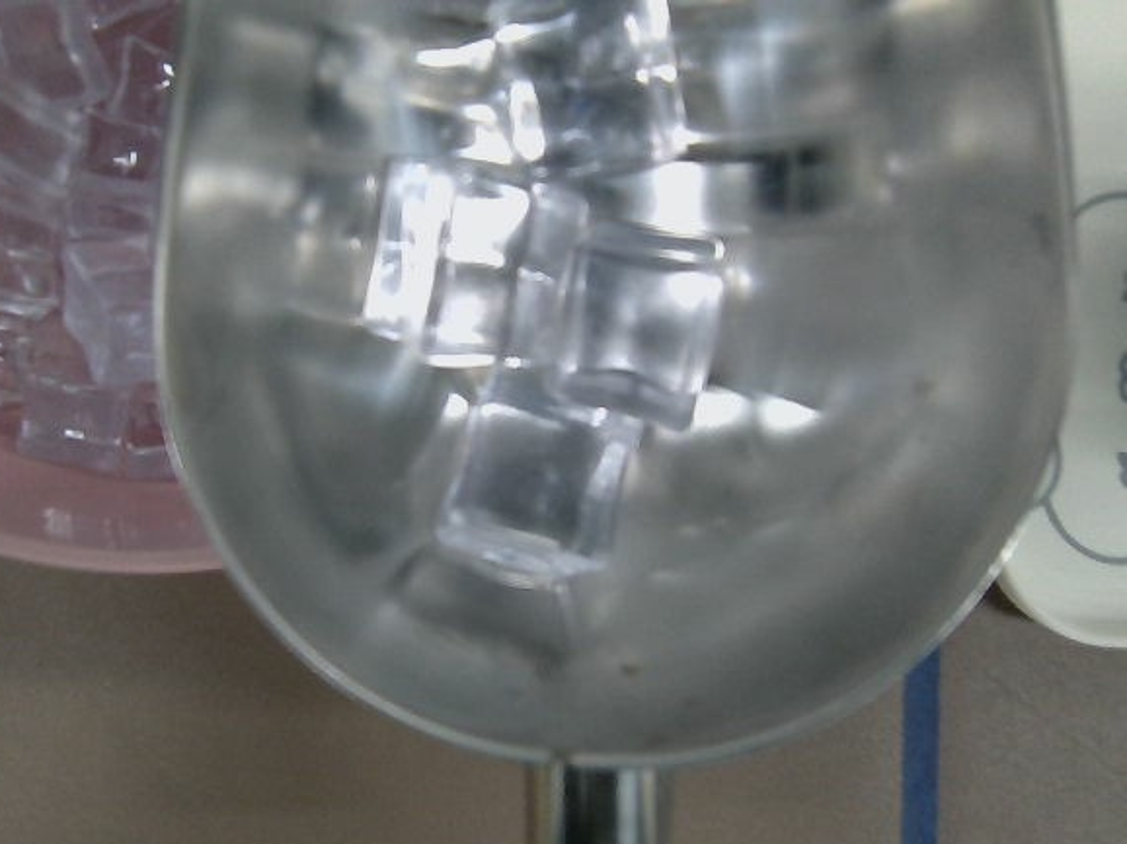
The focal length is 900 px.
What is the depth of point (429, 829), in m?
0.242
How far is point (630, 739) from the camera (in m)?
0.099
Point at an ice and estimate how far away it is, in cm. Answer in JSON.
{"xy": [531, 505], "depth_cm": 11.4}
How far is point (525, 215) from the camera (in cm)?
12.1
